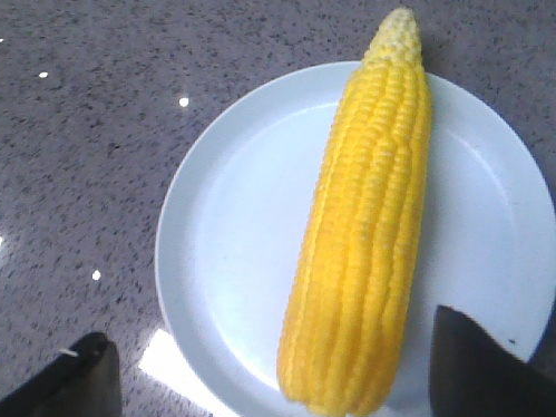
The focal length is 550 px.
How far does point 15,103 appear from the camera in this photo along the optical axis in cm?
34.5

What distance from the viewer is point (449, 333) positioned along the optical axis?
0.108 m

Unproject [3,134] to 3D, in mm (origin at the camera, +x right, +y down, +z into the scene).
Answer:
(-170, -46, 340)

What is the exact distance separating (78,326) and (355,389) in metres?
0.162

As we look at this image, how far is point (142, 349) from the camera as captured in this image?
0.284 m

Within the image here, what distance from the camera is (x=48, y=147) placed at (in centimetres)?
33.0

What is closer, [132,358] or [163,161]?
[132,358]

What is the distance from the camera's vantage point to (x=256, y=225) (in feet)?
0.929

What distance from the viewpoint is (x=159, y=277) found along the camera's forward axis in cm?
26.8

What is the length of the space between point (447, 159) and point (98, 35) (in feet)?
0.733

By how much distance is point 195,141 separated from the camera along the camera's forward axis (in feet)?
1.012

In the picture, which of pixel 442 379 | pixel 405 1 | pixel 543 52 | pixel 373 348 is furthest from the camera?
pixel 405 1

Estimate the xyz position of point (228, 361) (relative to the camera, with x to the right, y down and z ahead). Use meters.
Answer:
(-0.024, 0.074, 0.263)

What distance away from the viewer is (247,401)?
0.251m

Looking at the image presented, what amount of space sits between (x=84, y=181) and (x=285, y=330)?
0.159m

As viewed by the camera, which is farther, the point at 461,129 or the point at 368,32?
the point at 368,32

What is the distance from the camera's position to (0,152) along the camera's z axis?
33.7cm

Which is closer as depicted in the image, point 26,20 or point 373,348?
point 373,348

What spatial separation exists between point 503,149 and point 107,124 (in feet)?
0.710

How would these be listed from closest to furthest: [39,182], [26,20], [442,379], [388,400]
[442,379] < [388,400] < [39,182] < [26,20]

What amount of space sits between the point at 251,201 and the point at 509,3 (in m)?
0.164

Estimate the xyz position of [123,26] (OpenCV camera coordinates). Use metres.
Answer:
(-0.095, -0.112, 0.340)

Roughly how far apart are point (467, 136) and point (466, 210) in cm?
3.4
